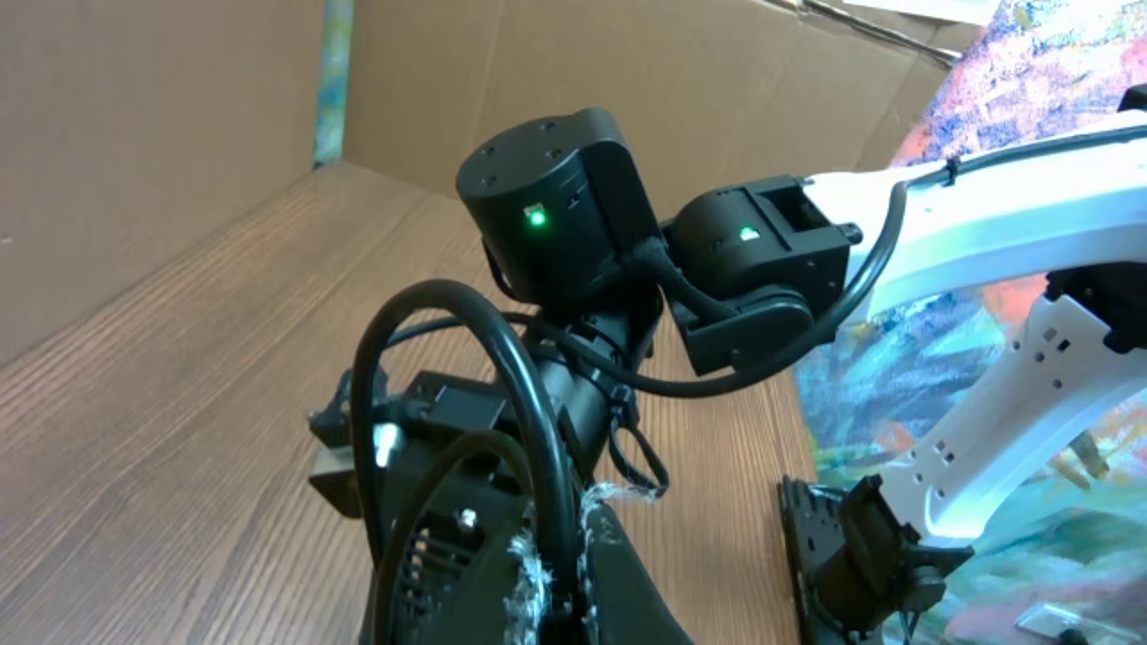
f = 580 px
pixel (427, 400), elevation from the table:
0.296 meters
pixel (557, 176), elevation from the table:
0.374 meters
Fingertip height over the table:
0.377 meters
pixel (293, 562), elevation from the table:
0.000 meters
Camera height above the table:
0.457 meters
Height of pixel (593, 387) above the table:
0.301 meters
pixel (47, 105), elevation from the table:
0.210 meters
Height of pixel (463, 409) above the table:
0.304 meters
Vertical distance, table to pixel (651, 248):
0.352 meters
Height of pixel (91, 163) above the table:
0.150 meters
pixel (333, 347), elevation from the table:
0.000 meters
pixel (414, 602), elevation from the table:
0.252 meters
